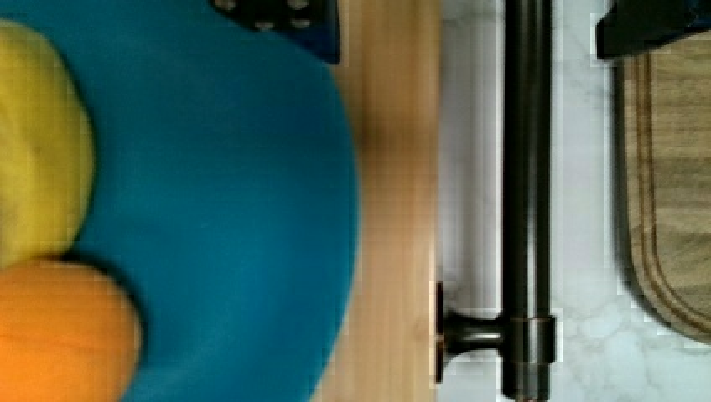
(1) From the camera, how far is the handle at (525, 168)? Report lengths in inches. A rough figure will do. Leave out the unit.
Solution: 9
(2) Can you tell if the surface at (673, 215) is closer to the camera than the surface at (364, 250)? True or false?
Solution: False.
(3) What is the depth value of the surface at (136, 56)? Report lengths in inches. A rough figure will do. Leave out the unit.
Solution: 8
(4) How far from the camera would you say the surface at (361, 49) is? Report lengths in inches. A rough figure will do. Leave out the unit.
Solution: 8
(5) Estimate the camera's range to the surface at (210, 253). Report lengths in inches. A rough figure will do. Leave out the unit.
Solution: 8
(6) The handle at (525, 168) from the surface at (673, 215), distance? Report lengths in inches. A rough figure will do. Leave out the unit.
Solution: 5
(7) How far is the surface at (393, 27) from me, looking through this camera? Report lengths in inches. A rough figure will do. Leave out the unit.
Solution: 8
